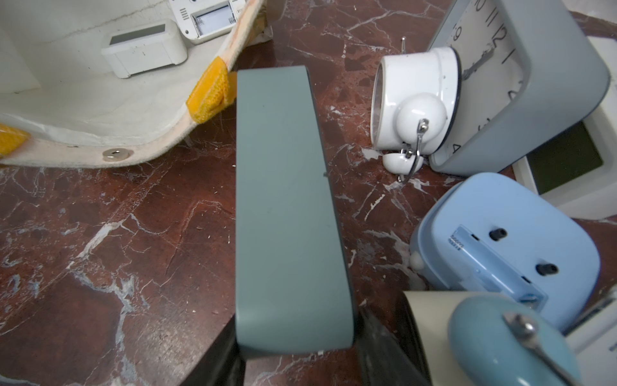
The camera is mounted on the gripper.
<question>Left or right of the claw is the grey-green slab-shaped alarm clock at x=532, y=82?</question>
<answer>right</answer>
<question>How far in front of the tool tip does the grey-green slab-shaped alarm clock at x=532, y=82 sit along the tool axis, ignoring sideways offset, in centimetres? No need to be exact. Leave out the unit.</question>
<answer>7</answer>
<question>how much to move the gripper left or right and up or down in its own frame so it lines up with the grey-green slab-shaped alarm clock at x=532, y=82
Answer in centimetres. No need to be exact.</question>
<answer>13 to the right, 9 up</answer>
